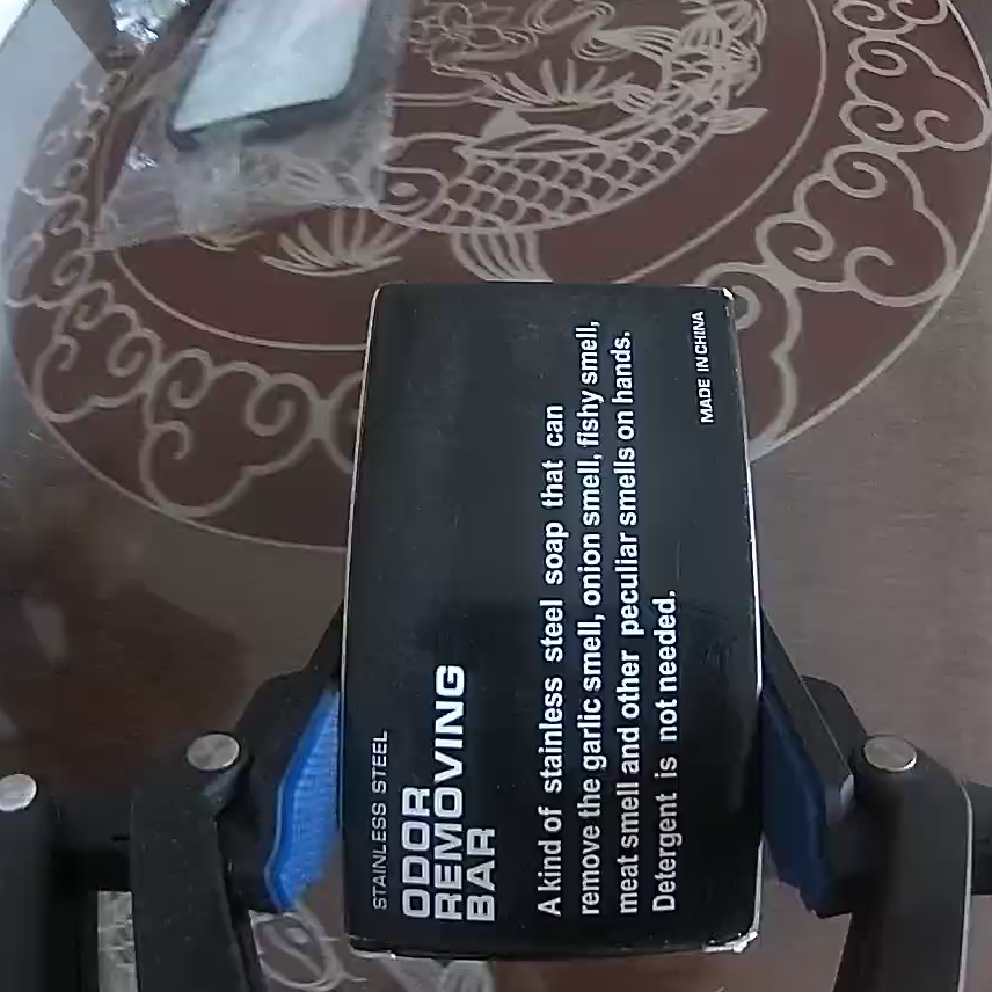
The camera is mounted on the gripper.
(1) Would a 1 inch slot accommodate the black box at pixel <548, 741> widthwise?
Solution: no
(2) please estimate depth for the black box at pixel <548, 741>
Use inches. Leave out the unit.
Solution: 3.5
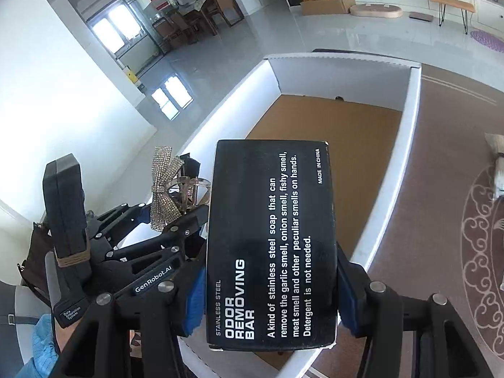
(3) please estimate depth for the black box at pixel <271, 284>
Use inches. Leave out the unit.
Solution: 3.6
